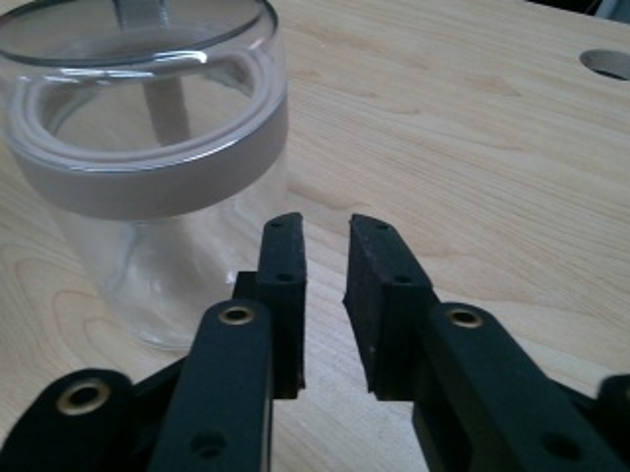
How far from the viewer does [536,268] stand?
0.656ft

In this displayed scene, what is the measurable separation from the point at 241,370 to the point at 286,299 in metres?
0.019

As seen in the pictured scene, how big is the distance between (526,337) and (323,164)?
0.132 meters

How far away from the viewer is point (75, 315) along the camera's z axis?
17.1 cm

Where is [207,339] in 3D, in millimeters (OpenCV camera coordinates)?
(-17, 16, 66)

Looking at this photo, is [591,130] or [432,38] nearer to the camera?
[591,130]

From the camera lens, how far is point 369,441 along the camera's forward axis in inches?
5.75

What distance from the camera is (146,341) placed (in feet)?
0.541

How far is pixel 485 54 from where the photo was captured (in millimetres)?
339

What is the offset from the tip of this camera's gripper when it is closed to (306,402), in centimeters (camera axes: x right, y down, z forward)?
(-0.6, 5.3, 4.1)

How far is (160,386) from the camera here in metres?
0.067

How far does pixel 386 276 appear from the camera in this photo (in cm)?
7.9

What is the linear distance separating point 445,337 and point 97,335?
5.82 inches

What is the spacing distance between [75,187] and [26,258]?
120 millimetres

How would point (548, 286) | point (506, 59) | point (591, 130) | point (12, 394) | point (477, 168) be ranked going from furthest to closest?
1. point (506, 59)
2. point (591, 130)
3. point (477, 168)
4. point (548, 286)
5. point (12, 394)

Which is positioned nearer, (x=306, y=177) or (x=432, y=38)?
(x=306, y=177)

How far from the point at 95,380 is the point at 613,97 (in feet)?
1.171

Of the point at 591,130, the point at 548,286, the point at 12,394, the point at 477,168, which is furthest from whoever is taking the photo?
the point at 591,130

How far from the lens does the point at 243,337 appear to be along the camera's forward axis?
67 mm

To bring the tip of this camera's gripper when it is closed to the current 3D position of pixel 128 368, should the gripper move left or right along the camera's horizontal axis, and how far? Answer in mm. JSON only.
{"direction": "left", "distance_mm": 73}

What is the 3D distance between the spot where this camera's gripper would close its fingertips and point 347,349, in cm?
6.8

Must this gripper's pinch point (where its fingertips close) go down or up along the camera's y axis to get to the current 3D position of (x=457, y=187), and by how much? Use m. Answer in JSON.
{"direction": "up", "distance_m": 0.032}

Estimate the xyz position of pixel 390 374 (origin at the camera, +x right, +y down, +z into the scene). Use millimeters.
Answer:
(14, 26, 81)

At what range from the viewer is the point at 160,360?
0.528 ft

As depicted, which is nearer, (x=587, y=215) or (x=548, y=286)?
(x=548, y=286)

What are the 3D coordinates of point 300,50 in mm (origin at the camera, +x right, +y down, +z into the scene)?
(-12, -145, 333)

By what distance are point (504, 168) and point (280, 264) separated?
204 mm
